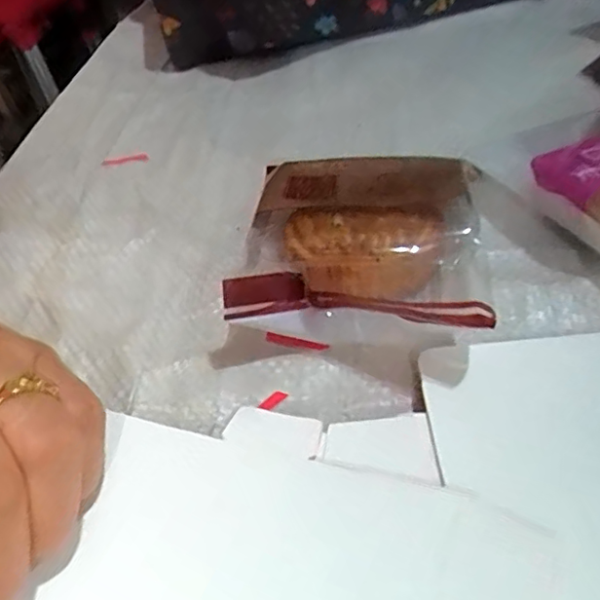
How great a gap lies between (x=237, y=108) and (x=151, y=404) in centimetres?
24.0

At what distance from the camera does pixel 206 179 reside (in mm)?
338

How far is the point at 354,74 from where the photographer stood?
1.372ft

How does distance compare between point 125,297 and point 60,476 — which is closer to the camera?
point 60,476

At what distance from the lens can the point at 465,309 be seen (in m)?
0.196

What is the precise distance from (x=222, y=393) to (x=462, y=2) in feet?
1.108

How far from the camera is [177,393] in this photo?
229mm

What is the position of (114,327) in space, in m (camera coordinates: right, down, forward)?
(-0.080, 0.012, 0.259)

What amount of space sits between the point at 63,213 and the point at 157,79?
6.78 inches

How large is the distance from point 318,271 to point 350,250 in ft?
0.048

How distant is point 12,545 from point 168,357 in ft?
0.337

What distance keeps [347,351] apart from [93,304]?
117 mm

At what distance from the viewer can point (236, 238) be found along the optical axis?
298 mm

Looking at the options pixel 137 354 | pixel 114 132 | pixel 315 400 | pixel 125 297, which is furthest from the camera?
pixel 114 132

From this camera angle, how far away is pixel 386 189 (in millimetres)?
254

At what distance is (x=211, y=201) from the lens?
32.5 centimetres

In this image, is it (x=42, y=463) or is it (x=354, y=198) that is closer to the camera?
(x=42, y=463)

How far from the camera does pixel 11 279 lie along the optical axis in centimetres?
28.1

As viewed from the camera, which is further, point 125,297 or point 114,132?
point 114,132

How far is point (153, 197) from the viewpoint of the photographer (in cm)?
32.9

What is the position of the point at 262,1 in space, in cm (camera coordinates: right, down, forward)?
(-2.6, -20.7, 41.5)

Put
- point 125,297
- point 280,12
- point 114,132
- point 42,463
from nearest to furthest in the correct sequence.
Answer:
point 42,463, point 125,297, point 114,132, point 280,12

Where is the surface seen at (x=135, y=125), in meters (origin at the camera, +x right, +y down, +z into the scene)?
(-0.105, -0.111, 0.382)
